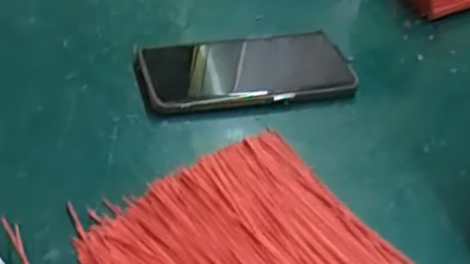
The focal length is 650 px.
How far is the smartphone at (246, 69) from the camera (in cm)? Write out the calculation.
Edges: (138, 86), (349, 63)
Actual size across the line of sight ≈ 16.7 cm
Size in the image = √((349 − 138)² + (86 − 63)²) = 212 px
Depth = focal length × actual size / size in the image = 650 × 16.7 / 212 = 51.2 cm
